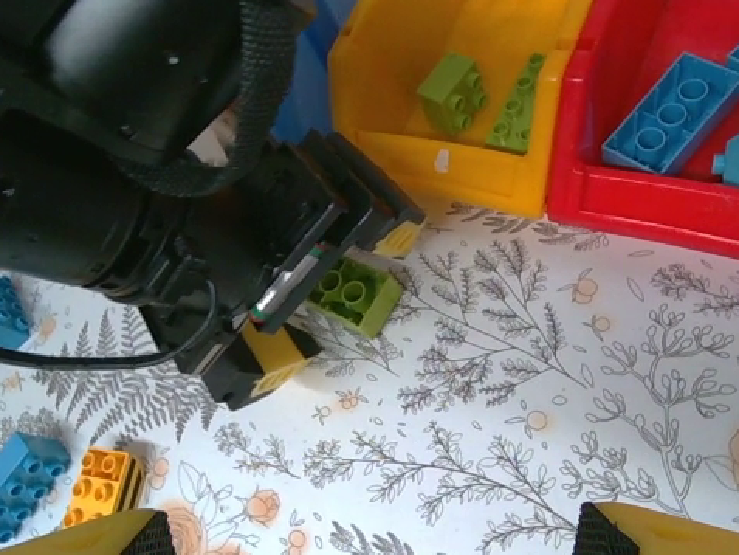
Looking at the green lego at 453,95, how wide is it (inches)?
Around 1.4 inches across.
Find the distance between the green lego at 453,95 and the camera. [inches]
About 13.0 inches from the camera.
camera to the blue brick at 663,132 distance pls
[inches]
About 11.3 inches.
